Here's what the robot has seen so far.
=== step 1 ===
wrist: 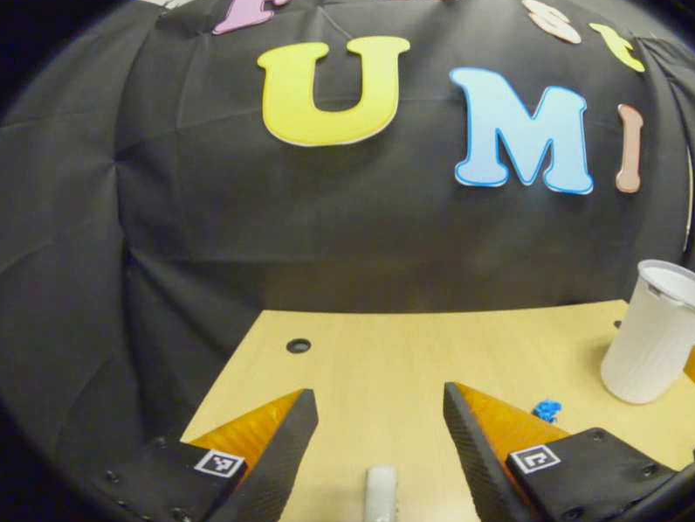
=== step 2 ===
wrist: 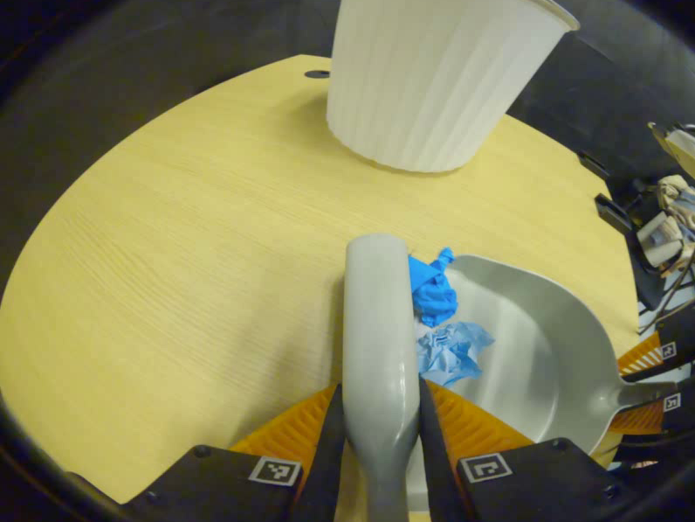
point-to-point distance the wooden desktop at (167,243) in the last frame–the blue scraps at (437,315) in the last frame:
215 mm
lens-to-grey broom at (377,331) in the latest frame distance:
124 mm
